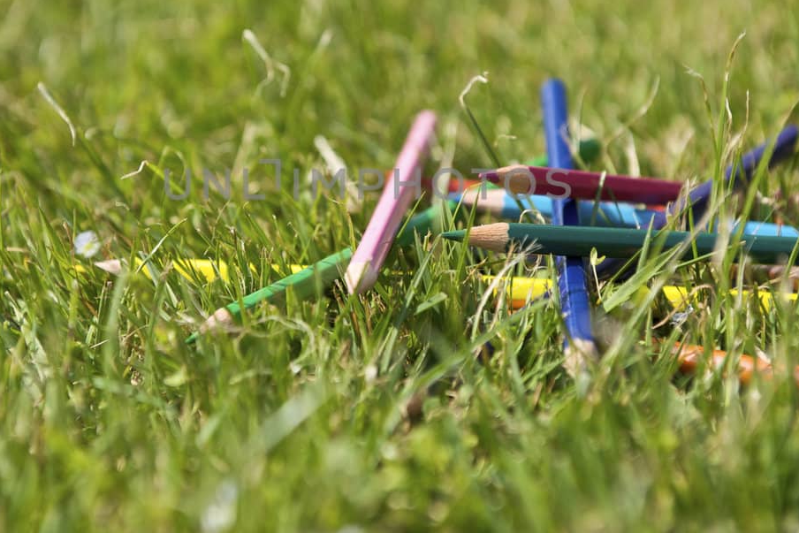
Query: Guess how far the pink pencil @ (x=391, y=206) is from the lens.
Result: 41.6 centimetres
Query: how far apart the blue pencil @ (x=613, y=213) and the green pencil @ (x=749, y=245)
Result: 5.2 centimetres
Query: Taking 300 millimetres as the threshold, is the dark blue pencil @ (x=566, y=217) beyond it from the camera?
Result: yep
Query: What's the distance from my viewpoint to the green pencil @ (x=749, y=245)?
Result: 39.4 centimetres
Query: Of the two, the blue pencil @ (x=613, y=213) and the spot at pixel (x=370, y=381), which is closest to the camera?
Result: the spot at pixel (x=370, y=381)
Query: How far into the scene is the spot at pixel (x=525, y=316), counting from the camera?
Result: 38.6 centimetres
